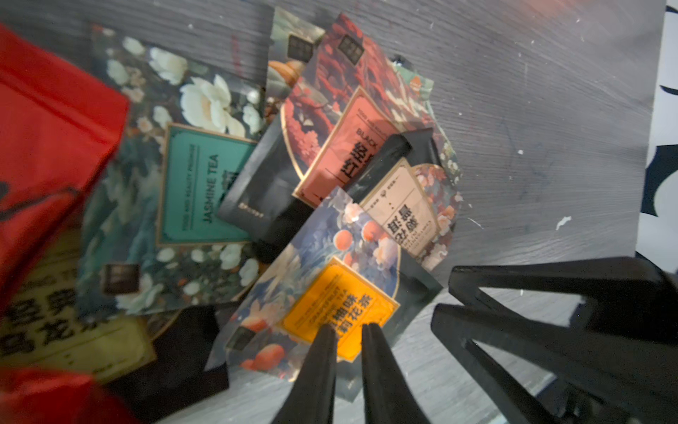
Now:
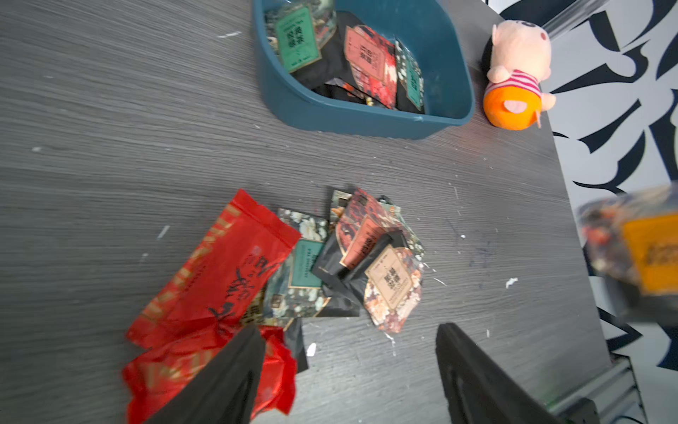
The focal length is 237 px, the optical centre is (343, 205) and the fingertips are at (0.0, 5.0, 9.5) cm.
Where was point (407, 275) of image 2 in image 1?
[431, 216]
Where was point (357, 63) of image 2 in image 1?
out of view
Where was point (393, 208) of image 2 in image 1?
[419, 82]
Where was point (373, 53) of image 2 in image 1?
out of view
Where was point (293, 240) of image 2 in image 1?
[113, 120]
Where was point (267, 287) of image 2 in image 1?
[83, 248]
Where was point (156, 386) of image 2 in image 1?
out of view
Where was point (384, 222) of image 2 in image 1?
[396, 109]
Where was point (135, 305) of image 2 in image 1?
out of view
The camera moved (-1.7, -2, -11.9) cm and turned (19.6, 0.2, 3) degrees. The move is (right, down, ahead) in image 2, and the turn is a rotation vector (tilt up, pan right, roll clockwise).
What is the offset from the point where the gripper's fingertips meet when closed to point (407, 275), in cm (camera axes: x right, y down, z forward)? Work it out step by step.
Same point in image 1: (431, 216)
Lens distortion: small
Corrected for the turn = (431, 216) rotated by (-19.6, -0.2, -3) degrees = (439, 297)
Disparity in x = 439 - 407 = 32 px
Pixels from centre = 439 - 343 = 96 px
Depth = (focal length * move right - pixels from centre * move ahead) / disparity = (237 * (-1.7) - 96 * (-11.9)) / 32 = (-402.9 - (-1142.4)) / 32 = 739.5 / 32 = 23.1 cm
Right of the camera: about 6.2 cm
Down from the camera: about 6.3 cm
From the fingertips = (right, down, depth) - fingertips = (6.2, 6.3, 23.1) - (0.0, 5.0, 9.5) = (6.2, 1.3, 13.6) cm
If I closed now, would that point be between the fingertips? no
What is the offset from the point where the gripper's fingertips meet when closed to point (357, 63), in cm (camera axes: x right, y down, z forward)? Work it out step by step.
Same point in image 1: out of view, so can't triangulate
Depth by eye: about 22.7 cm
Right of the camera: about 1.3 cm
Down from the camera: about -12.7 cm
From the fingertips = (right, down, depth) - fingertips = (1.3, -12.7, 22.7) - (0.0, 5.0, 9.5) = (1.3, -17.7, 13.2) cm
If I closed now, would that point be between the fingertips? no
